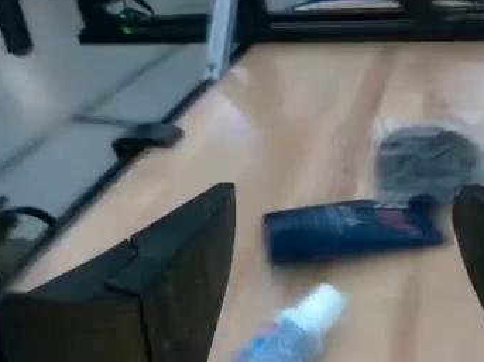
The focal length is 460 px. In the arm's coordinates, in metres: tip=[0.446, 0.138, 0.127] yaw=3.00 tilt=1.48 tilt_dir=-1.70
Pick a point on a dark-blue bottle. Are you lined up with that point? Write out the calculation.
Dark-blue bottle: at (354, 228)
Going straight down, the gripper lands: below the image
Error right in the image ≈ 0.009 m
Error up in the image ≈ 0.116 m
Image right, in the arm's axes = (cos(yaw), sin(yaw)) = (cos(3.00), sin(3.00)) = (-0.990, 0.141)
Image up, in the arm's axes = (-sin(yaw), cos(yaw)) = (-0.141, -0.990)
Move = error right * image right + error up * image up = 0.009 * (-0.990, 0.141) + 0.116 * (-0.141, -0.990) = (-0.025, -0.114) m
Target = tip + move = (0.446, 0.138) + (-0.025, -0.114) = (0.421, 0.024) m
Length of the move = sqrt((-0.025)^2 + (-0.114)^2) = 0.117 m
Lined up (within 0.02 m)? 0.117 >= 0.02, so no
